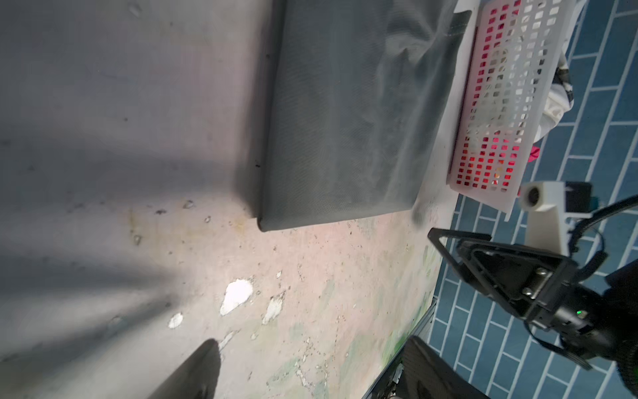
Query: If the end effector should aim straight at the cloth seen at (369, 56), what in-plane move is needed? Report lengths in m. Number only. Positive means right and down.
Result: [0.039, -0.110]
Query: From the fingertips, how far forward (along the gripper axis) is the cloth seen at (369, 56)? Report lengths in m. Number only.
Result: 0.106
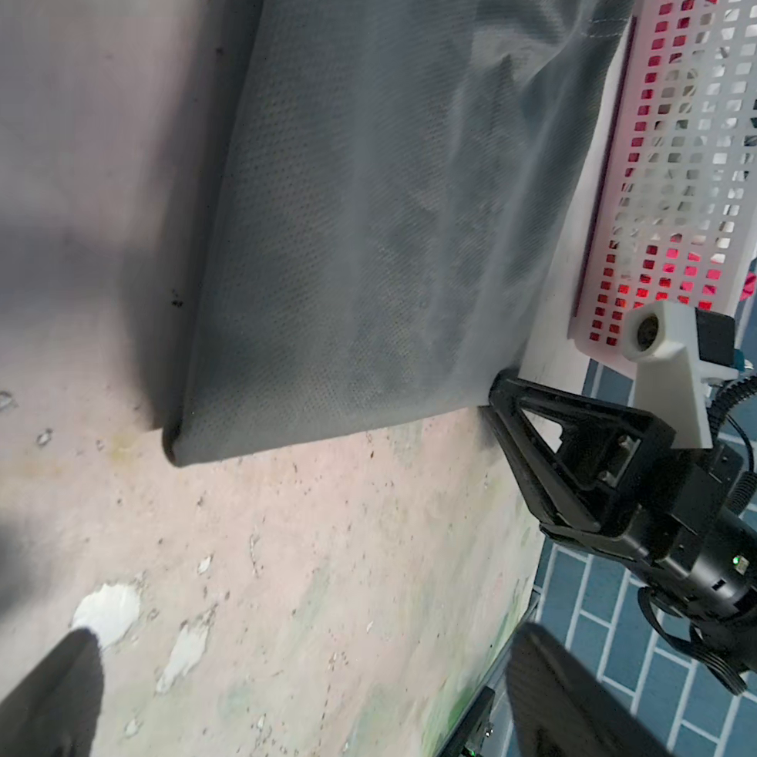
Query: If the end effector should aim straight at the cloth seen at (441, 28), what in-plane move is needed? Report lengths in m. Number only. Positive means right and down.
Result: [0.039, -0.097]
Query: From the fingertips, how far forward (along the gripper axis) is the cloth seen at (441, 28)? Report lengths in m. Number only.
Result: 0.097
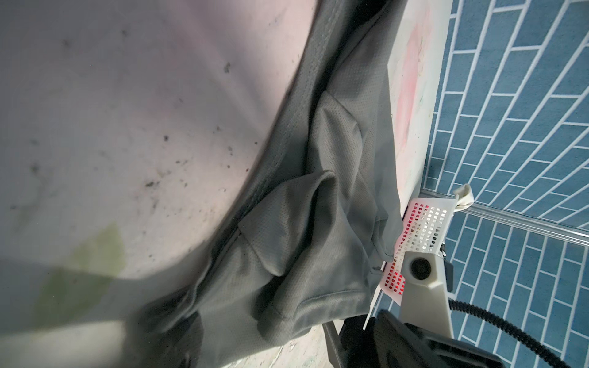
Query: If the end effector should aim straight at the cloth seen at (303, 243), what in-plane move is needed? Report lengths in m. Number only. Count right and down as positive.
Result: [0.011, -0.011]
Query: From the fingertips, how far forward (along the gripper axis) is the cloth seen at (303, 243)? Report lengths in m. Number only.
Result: 0.037
